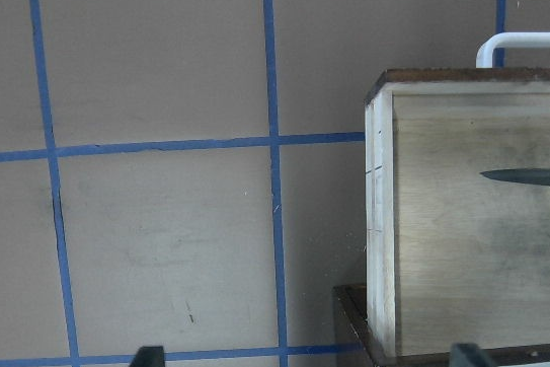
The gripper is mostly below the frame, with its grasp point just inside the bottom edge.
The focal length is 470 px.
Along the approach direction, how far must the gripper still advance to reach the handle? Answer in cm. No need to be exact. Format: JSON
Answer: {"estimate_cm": 23}
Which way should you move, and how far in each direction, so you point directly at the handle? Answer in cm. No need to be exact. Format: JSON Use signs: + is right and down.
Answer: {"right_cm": 16, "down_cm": -14}
